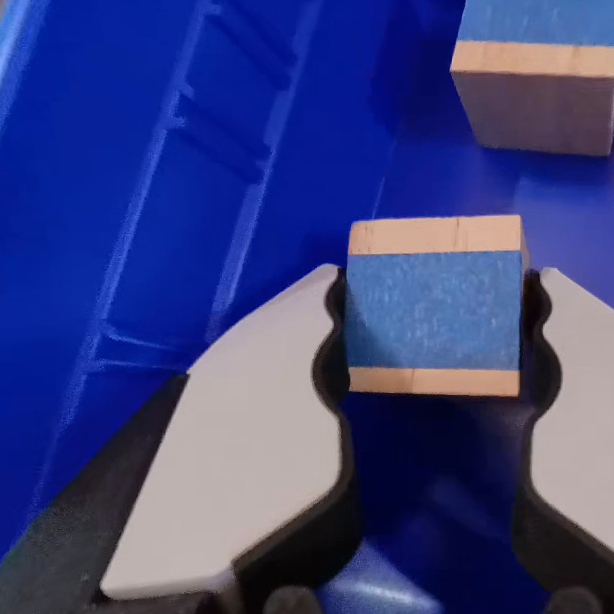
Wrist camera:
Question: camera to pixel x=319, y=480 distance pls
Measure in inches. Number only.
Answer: 3

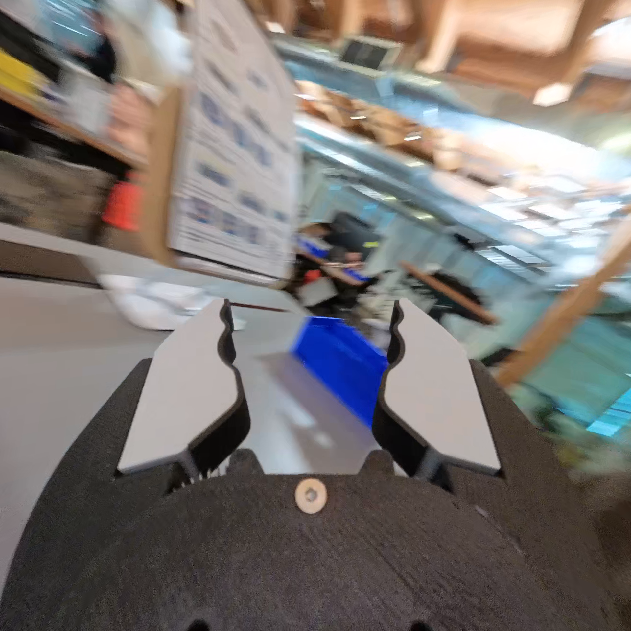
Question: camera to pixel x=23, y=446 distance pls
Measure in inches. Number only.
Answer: 9

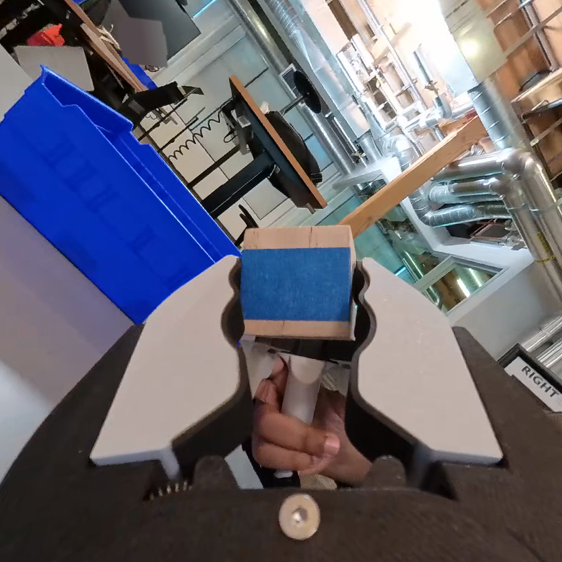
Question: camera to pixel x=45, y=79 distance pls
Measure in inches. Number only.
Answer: 11

